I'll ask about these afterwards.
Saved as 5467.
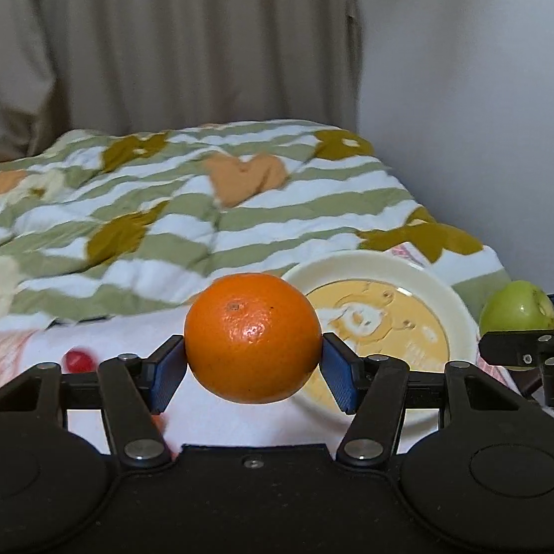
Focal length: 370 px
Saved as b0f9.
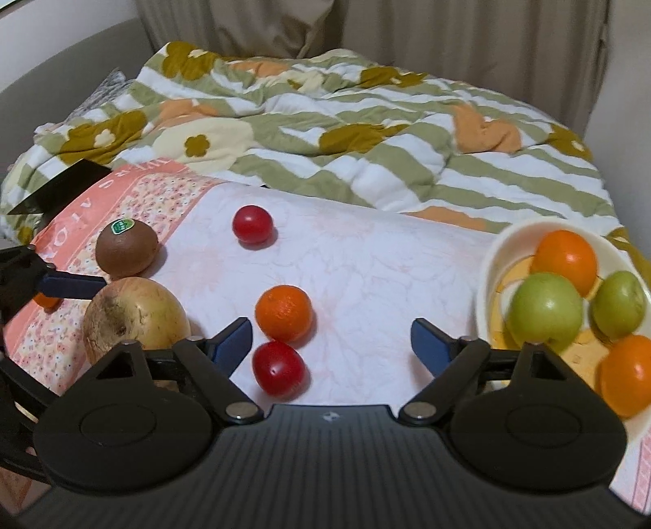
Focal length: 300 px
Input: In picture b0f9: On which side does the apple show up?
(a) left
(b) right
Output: a
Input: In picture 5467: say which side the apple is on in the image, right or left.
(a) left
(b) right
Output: b
